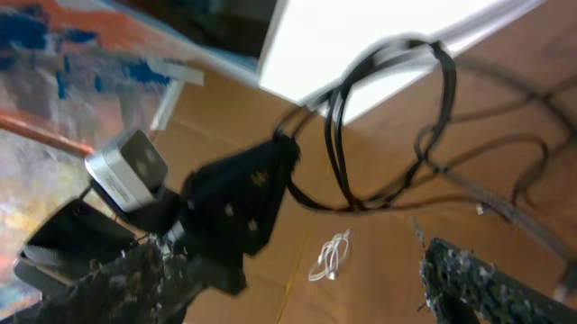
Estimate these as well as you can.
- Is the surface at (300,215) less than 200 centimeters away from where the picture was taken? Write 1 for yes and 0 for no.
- 1
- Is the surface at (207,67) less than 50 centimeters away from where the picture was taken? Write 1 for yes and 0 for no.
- 0
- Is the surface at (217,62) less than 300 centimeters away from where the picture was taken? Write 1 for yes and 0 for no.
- 1
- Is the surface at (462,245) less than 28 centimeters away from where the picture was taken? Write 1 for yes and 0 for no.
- 0
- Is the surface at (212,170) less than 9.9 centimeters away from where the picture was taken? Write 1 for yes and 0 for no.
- 0
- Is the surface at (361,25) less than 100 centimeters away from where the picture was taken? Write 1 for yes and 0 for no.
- 1
